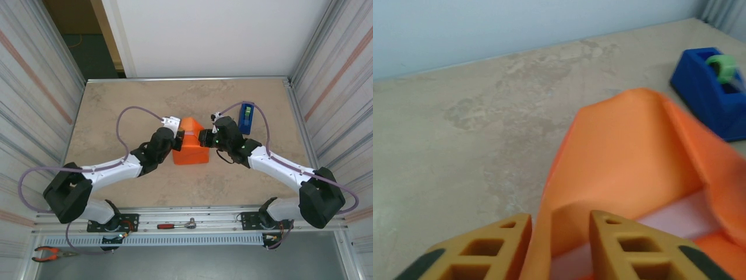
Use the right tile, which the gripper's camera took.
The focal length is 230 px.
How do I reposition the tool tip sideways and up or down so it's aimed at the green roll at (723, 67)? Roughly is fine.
The offset is 9 inches to the right and 1 inch up.
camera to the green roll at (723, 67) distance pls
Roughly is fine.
Maybe 13 inches.
